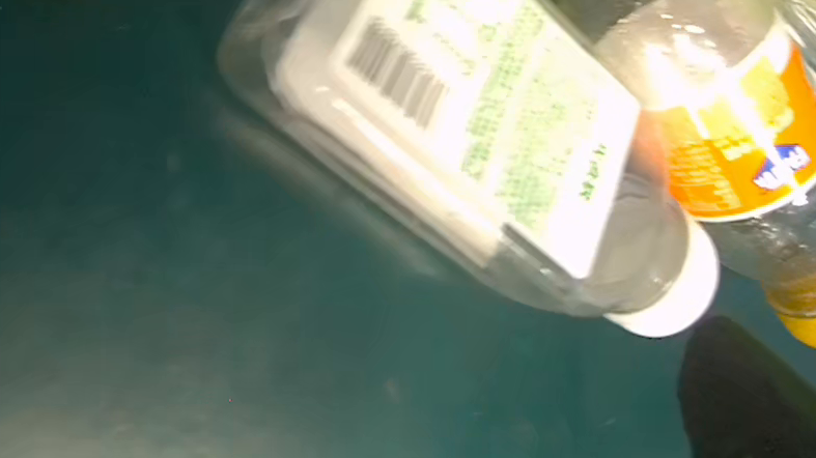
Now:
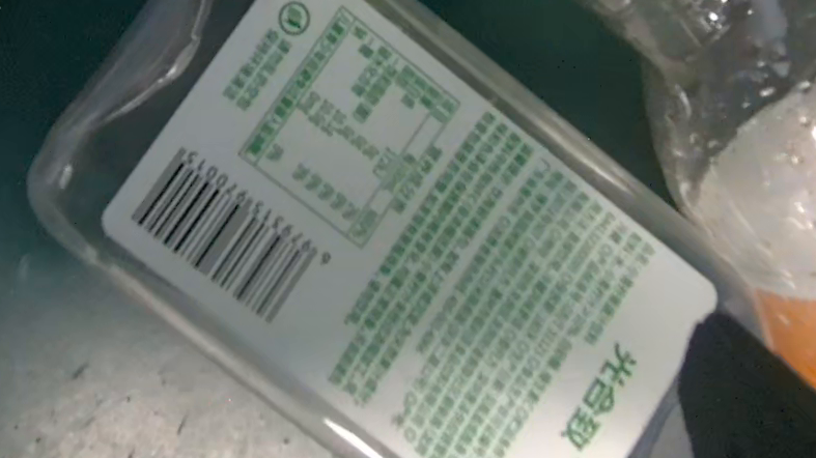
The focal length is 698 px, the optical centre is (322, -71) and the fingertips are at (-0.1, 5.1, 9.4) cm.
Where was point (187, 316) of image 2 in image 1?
[379, 129]
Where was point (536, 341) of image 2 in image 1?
[557, 140]
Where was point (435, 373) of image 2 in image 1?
[511, 164]
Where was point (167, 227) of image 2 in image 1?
[364, 69]
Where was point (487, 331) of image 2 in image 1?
[532, 135]
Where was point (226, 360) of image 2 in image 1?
[402, 158]
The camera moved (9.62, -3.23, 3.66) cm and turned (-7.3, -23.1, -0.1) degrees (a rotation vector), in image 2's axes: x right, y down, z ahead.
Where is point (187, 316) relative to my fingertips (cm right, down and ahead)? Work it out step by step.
Match in image 1: (379, 129)
Lens distortion: small
Without the rotation = (379, 129) rotated by (7.3, 23.1, 0.1) degrees = (683, 53)
Parallax in x = 683 - 187 = 496 px
Pixels from centre = 683 - 322 = 361 px
Depth = (focal length × move right - pixels from centre × move ahead) / parallax = (698 × 9.62 - 361 × 3.66) / 496 = (6714.76 - 1321.26) / 496 = 5393.5 / 496 = 10.9 cm
Right of the camera ≈ -2.1 cm
Down from the camera ≈ 5.6 cm
Offset = (right, down, depth) - fingertips = (-2.1, 5.6, 10.9) - (-0.1, 5.1, 9.4) = (-2.0, 0.5, 1.5) cm
Would the fingertips close on that exact spot? maybe
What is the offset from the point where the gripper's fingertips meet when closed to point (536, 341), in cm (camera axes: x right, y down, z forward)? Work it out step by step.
Match in image 1: (557, 140)
Lens distortion: small
Without the rotation = (557, 140) rotated by (7.3, 23.1, 0.1) degrees = (927, 87)
Parallax in x = 927 - 536 = 391 px
Pixels from centre = 927 - 322 = 605 px
Depth = (focal length × move right - pixels from centre × move ahead) / parallax = (698 × 9.62 - 605 × 3.66) / 391 = (6714.76 - 2214.3) / 391 = 4500.46 / 391 = 11.5 cm
Right of the camera ≈ 3.5 cm
Down from the camera ≈ 6.3 cm
Offset = (right, down, depth) - fingertips = (3.5, 6.3, 11.5) - (-0.1, 5.1, 9.4) = (3.6, 1.2, 2.1) cm
Would the fingertips close on that exact spot? no
